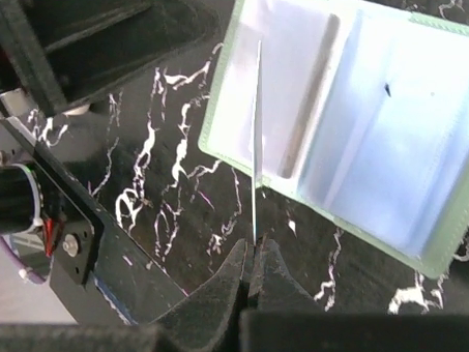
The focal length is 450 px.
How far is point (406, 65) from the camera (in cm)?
19.1
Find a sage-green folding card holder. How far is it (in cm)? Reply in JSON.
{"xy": [398, 87], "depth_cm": 19.5}
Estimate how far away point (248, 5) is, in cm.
24.4
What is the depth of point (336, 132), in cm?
21.8
